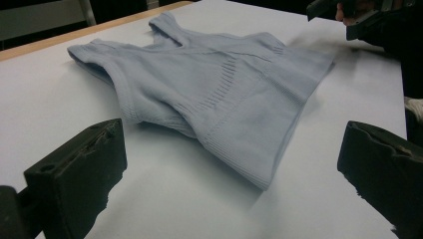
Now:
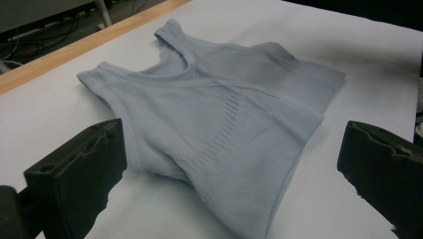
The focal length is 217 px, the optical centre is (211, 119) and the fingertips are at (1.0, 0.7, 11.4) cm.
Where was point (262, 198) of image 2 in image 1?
[265, 146]
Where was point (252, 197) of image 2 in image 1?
[255, 143]
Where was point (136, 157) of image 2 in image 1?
[129, 104]
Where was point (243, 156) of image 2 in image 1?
[243, 108]
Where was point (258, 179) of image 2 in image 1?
[260, 129]
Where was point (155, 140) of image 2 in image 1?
[150, 89]
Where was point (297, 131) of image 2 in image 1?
[295, 92]
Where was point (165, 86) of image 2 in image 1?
[161, 52]
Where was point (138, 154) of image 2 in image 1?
[132, 101]
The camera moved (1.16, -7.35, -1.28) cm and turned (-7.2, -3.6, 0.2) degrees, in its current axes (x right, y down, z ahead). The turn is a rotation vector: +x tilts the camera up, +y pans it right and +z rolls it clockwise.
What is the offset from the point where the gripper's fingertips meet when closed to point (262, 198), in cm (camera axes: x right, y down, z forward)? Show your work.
Match in image 1: (265, 146)
Lens distortion: small
Without the rotation = (265, 146) rotated by (7.2, 3.6, -0.2) degrees = (279, 119)
Shift in y = 119 − 198 = -79 px
Pixels from centre = 119 − 119 = 0 px
Depth = (focal length × move down − pixels from centre × move ahead) ÷ shift = (217 × (-7.35) − 0 × (-1.28)) ÷ (-79) = (-1594.95 − 0) ÷ (-79) = -1594.95 ÷ (-79) = 20.2 cm
Right of the camera = (x − centre x) × depth ÷ focal length = (262 − 211) × 20.2 ÷ 217 = 4.7 cm
Down from the camera = (y − centre y) × depth ÷ focal length = (198 − 119) × 20.2 ÷ 217 = 7.4 cm
From the fingertips = (right, down, depth) − fingertips = (4.7, 7.4, 20.2) − (1.0, 0.7, 11.4) = (3.7, 6.7, 8.8) cm
Would closing now pinch that exact spot? no
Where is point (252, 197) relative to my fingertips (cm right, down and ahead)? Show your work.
Match in image 1: (255, 143)
Lens distortion: small
Without the rotation = (255, 143) rotated by (7.2, 3.6, -0.2) degrees = (269, 116)
Shift in y = 116 − 197 = -81 px
Pixels from centre = 116 − 119 = -3 px
Depth = (focal length × move down − pixels from centre × move ahead) ÷ shift = (217 × (-7.35) − (-3) × (-1.28)) ÷ (-81) = (-1594.95 − 3.84) ÷ (-81) = -1598.79 ÷ (-81) = 19.7 cm
Right of the camera = (x − centre x) × depth ÷ focal length = (252 − 211) × 19.7 ÷ 217 = 3.7 cm
Down from the camera = (y − centre y) × depth ÷ focal length = (197 − 119) × 19.7 ÷ 217 = 7.1 cm
From the fingertips = (right, down, depth) − fingertips = (3.7, 7.1, 19.7) − (1.0, 0.7, 11.4) = (2.7, 6.4, 8.3) cm
Would closing now pinch that exact spot? no
